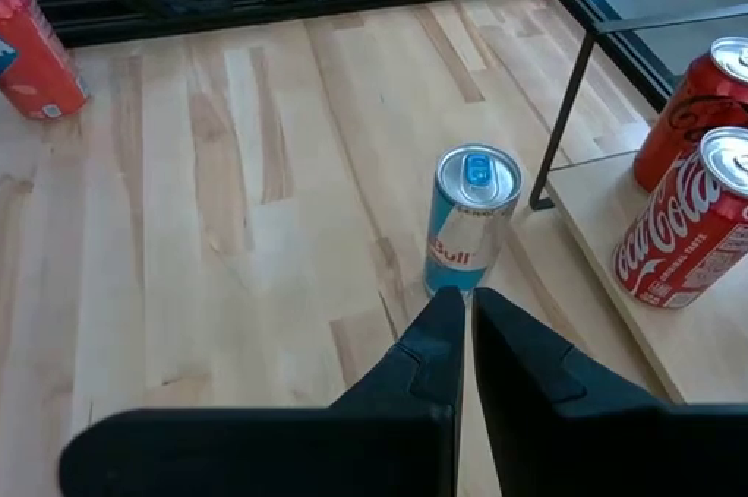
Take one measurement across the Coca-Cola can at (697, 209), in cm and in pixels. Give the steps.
Real size ≈ 6.4 cm
Opposite edges: (666, 175), (741, 258)
Size in pixels = √((741 - 666)² + (258 - 175)²) = 112 px
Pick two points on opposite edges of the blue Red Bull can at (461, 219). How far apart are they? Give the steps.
Real size ≈ 4.8 cm
Opposite edges: (431, 216), (508, 225)
Size in pixels = √((508 - 431)² + (225 - 216)²) = 78 px
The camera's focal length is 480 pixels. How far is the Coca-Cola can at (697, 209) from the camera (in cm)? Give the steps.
Depth = focal length · real size / size in pixels = 480 · 6.4 / 112 = 27.4 cm
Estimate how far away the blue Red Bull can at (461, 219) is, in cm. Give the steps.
Depth = focal length · real size / size in pixels = 480 · 4.8 / 78 = 29.5 cm
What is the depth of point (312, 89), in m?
0.518
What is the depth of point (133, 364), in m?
0.336
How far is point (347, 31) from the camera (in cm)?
58.6
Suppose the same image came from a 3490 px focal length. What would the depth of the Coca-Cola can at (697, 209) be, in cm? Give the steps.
Depth = focal length · real size / size in pixels = 3490 · 6.4 / 112 = 199.4 cm
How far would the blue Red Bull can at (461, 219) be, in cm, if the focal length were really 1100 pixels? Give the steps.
Depth = focal length · real size / size in pixels = 1100 · 4.8 / 78 = 67.7 cm
